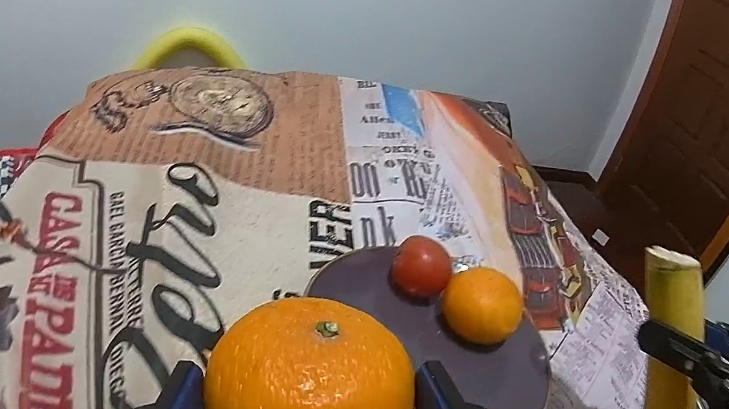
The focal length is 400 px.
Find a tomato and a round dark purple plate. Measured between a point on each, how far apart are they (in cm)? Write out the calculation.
Tomato: at (421, 269), depth ~ 29.4 cm
Round dark purple plate: at (507, 378), depth ~ 26.1 cm
Difference in the image plane ~ 10.1 cm
Depth difference = 29.4 - 26.1 = 3.3 cm
Straight-line distance = sqrt(difference in the image plane**2 + depth difference**2) = sqrt(10.1**2 + 3.3**2) = 10.6 cm
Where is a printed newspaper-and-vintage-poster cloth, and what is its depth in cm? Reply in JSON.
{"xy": [186, 198], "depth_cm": 32.5}
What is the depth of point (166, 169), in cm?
35.2
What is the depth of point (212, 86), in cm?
46.6
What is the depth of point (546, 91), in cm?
144.2
